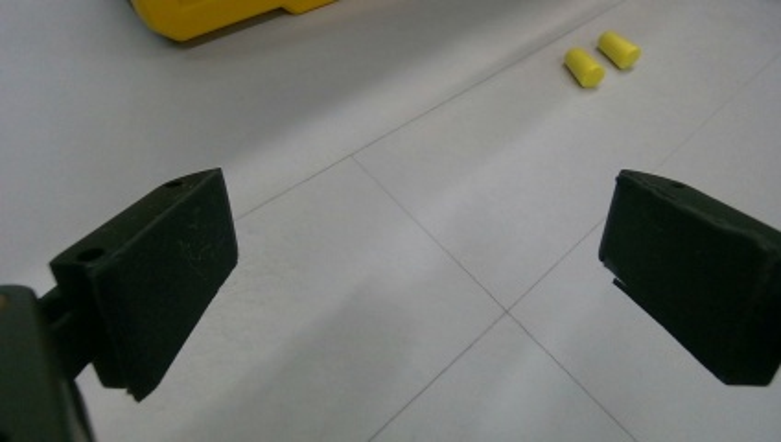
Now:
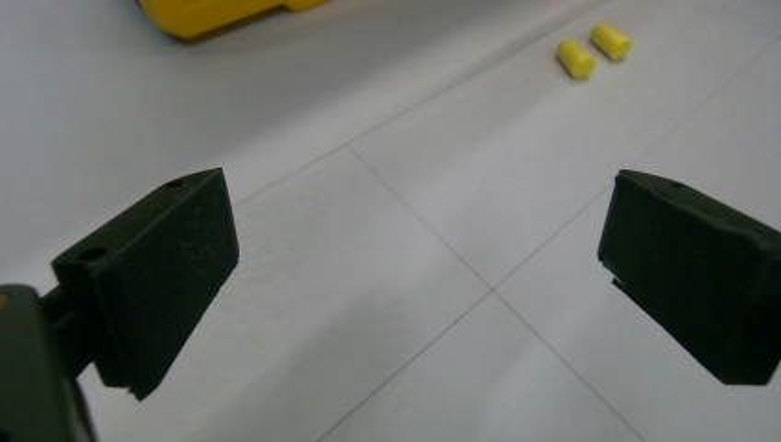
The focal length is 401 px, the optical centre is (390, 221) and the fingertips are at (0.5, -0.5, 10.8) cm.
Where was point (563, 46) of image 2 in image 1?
[572, 54]
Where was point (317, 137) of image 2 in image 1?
[320, 147]
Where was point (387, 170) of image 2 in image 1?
[394, 183]
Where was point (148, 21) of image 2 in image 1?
[140, 23]
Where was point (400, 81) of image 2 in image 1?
[405, 89]
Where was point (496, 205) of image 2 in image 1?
[506, 220]
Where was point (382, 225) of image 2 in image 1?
[389, 241]
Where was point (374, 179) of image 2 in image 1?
[381, 192]
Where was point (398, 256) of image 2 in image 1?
[405, 273]
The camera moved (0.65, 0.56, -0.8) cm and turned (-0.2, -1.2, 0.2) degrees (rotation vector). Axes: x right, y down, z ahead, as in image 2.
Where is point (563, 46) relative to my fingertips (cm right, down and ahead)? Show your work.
Match in image 1: (572, 54)
Lens distortion: small
Without the rotation = (572, 54) rotated by (0.2, 1.2, -0.2) degrees = (582, 50)
Disparity in x = 582 - 563 = 19 px
Pixels from centre = 582 - 390 = 192 px
Depth = (focal length · move right - pixels from centre · move ahead) / disparity = (401 · 0.65 - 192 · (-0.8)) / 19 = (260.65 - (-153.6)) / 19 = 414.25 / 19 = 21.8 cm
Right of the camera = (x - centre x) · depth / focal length = (563 - 390) · 21.8 / 401 = 9.4 cm
Down from the camera = (y - centre y) · depth / focal length = (46 - 221) · 21.8 / 401 = -9.5 cm
Offset = (right, down, depth) - fingertips = (9.4, -9.5, 21.8) - (0.5, -0.5, 10.8) = (8.9, -9.0, 11.0) cm
Would the fingertips close on that exact spot? no
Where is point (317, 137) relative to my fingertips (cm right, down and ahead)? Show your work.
Match in image 1: (320, 147)
Lens distortion: small
Without the rotation = (320, 147) rotated by (0.2, 1.2, -0.2) degrees = (328, 146)
Disparity in x = 328 - 317 = 11 px
Pixels from centre = 328 - 390 = -62 px
Depth = (focal length · move right - pixels from centre · move ahead) / disparity = (401 · 0.65 - (-62) · (-0.8)) / 11 = (260.65 - 49.6) / 11 = 211.05 / 11 = 19.2 cm
Right of the camera = (x - centre x) · depth / focal length = (317 - 390) · 19.2 / 401 = -3.5 cm
Down from the camera = (y - centre y) · depth / focal length = (137 - 221) · 19.2 / 401 = -4.0 cm
Offset = (right, down, depth) - fingertips = (-3.5, -4.0, 19.2) - (0.5, -0.5, 10.8) = (-4.0, -3.5, 8.4) cm
Would the fingertips close on that exact spot? no
